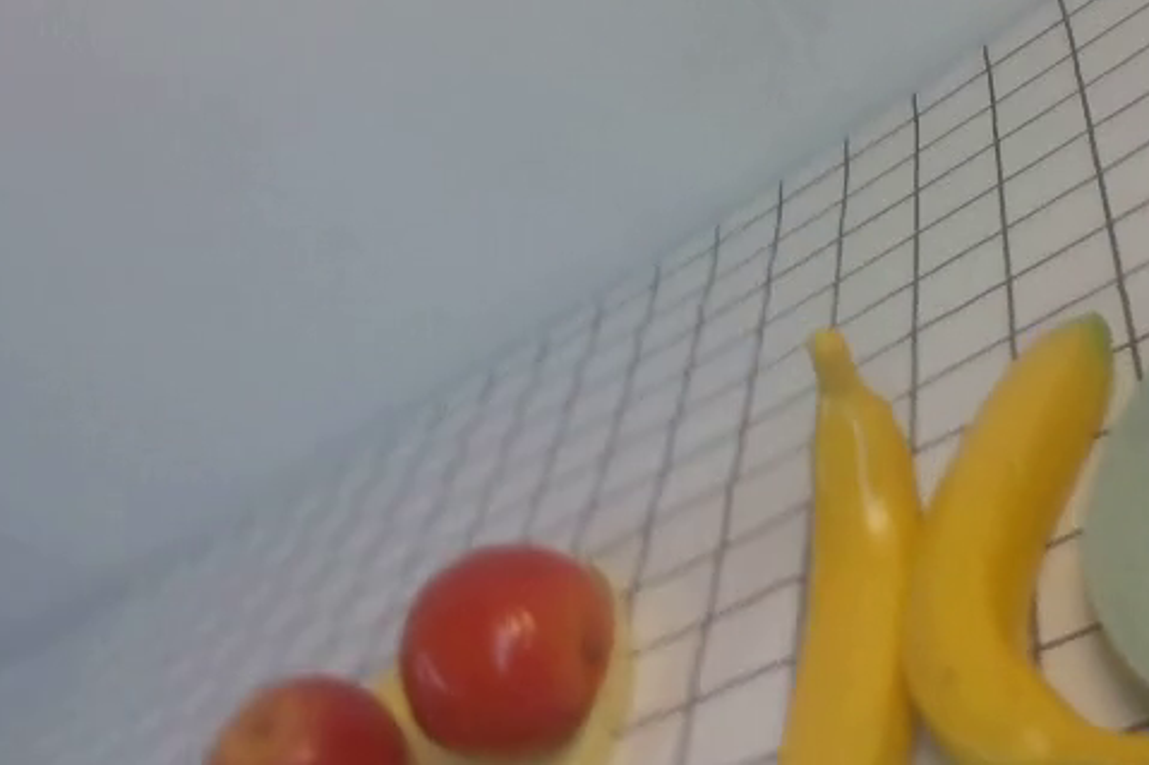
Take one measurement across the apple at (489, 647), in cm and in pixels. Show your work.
True size ≈ 7.4 cm
Opposite edges: (405, 631), (605, 671)
Size in pixels = √((605 − 405)² + (671 − 631)²) = 204 px
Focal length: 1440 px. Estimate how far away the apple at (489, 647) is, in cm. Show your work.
Distance from the camera = focal length × true size ÷ size in pixels = 1440 × 7.4 ÷ 204 = 52.2 cm
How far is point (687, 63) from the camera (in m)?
0.760
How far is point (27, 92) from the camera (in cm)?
76.7
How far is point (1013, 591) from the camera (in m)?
0.421
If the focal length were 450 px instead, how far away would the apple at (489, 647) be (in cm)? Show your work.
Distance from the camera = focal length × true size ÷ size in pixels = 450 × 7.4 ÷ 204 = 16.3 cm
